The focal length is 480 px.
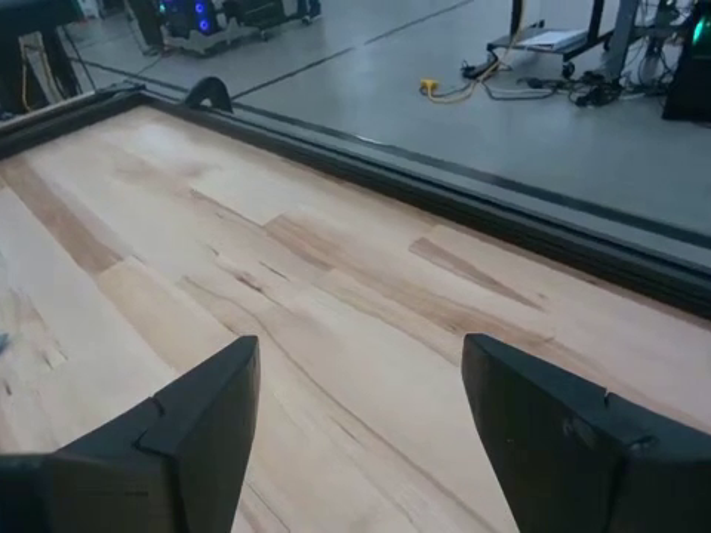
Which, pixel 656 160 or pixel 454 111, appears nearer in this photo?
pixel 656 160

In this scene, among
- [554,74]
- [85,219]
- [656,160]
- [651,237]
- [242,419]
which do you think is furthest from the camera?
[554,74]

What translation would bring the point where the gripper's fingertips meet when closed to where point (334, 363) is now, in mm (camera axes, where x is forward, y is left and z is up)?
(169, 14, -37)

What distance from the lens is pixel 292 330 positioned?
0.992ft

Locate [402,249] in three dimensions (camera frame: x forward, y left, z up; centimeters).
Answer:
(35.9, -3.3, 1.2)

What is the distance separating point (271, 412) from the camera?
25.5 centimetres

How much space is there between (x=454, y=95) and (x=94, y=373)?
2.916 metres

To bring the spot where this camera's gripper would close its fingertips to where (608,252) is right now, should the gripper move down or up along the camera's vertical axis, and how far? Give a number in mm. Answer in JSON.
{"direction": "up", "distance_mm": 28}

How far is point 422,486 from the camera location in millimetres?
218

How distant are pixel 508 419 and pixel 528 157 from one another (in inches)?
91.22

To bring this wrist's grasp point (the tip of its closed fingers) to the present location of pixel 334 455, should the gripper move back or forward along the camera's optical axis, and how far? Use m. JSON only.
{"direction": "forward", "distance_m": 0.124}

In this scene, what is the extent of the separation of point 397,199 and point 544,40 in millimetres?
3110

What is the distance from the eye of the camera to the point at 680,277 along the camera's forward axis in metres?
0.287

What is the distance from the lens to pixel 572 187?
6.492 ft

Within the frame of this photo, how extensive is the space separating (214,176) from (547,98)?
265.9cm

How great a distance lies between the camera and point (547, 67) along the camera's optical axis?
3010mm

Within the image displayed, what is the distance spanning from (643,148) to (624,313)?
2223 mm

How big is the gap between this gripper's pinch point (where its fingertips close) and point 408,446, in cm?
14.4

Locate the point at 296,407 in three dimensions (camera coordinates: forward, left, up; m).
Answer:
(0.256, 0.032, -0.076)

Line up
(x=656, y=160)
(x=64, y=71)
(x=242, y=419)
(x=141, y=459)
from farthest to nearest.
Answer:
(x=656, y=160) > (x=64, y=71) > (x=242, y=419) > (x=141, y=459)

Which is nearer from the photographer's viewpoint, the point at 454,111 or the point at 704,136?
the point at 704,136

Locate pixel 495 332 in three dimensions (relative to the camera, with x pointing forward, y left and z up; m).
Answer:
(0.287, -0.080, -0.038)

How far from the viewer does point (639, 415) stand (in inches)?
2.75

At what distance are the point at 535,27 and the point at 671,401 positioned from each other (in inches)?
142.24

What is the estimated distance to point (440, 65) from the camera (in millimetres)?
3335

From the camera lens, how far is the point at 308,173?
469 millimetres
